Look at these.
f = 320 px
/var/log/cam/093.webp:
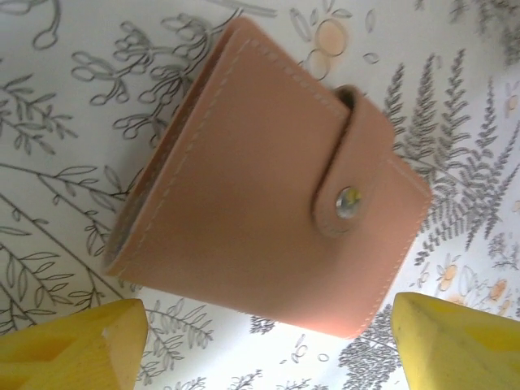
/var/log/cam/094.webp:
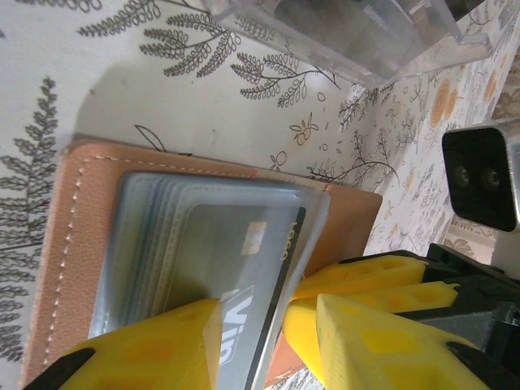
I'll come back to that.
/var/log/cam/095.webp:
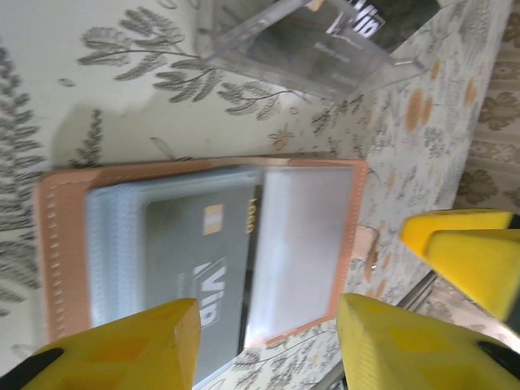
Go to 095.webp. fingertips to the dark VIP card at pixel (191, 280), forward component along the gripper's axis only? In the gripper's forward direction, the gap from the tips to the dark VIP card at pixel (191, 280) measures 22 millimetres.
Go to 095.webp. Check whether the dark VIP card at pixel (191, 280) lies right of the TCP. Nope.
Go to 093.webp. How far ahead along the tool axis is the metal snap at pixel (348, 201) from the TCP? Only counting the approach direction, the metal snap at pixel (348, 201) is forward of the fingertip plane by 17 millimetres.
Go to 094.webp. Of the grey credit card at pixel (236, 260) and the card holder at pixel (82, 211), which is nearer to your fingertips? The fingertips lie closer to one of the grey credit card at pixel (236, 260) and the card holder at pixel (82, 211): the grey credit card.
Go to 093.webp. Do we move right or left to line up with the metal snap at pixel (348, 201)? Compared with the jaws, the metal snap at pixel (348, 201) is off to the right.
